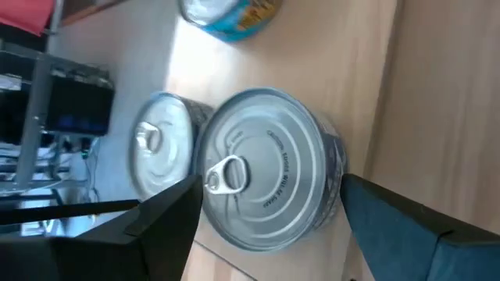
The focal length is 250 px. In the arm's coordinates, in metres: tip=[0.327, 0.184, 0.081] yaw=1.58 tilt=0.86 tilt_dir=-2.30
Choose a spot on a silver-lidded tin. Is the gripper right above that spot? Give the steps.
Silver-lidded tin: pixel (269, 168)
Going straight down, the gripper lands at: (288, 187)
Gap right in the image ≈ -0.012 m
Gap up in the image ≈ 0.009 m
Image right, in the arm's axes = (cos(yaw), sin(yaw)) = (cos(1.58), sin(1.58)) = (-0.009, 1.000)
Image up, in the arm's axes = (-sin(yaw), cos(yaw)) = (-1.000, -0.009)
Move = gap right × image right + gap up × image up = -0.012 × (-0.009, 1.000) + 0.009 × (-1.000, -0.009) = (-0.009, -0.012) m
New position = tip + move = (0.327, 0.184) + (-0.009, -0.012) = (0.318, 0.172) m
Distance to move = √((-0.009)² + (-0.012)²) = 0.015 m
Lined up (within 0.02 m)? 0.015 < 0.02, so yes
